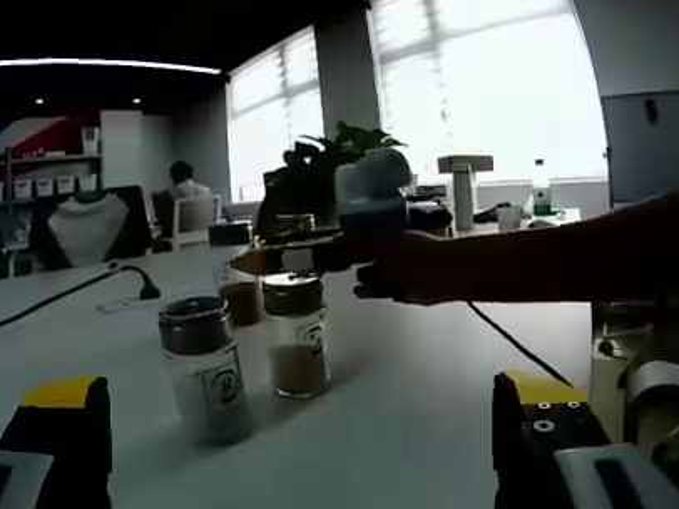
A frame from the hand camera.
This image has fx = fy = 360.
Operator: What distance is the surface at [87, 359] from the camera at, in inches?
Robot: 11.3 in.
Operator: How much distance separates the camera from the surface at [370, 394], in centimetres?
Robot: 24.6 cm.
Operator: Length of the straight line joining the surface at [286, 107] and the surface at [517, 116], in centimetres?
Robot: 232.8 cm.
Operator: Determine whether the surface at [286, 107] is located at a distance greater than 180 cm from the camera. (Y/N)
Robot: Y.
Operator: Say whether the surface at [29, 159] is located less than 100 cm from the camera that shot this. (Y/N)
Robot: N.
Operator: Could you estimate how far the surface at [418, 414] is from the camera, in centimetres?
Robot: 21.4 cm.
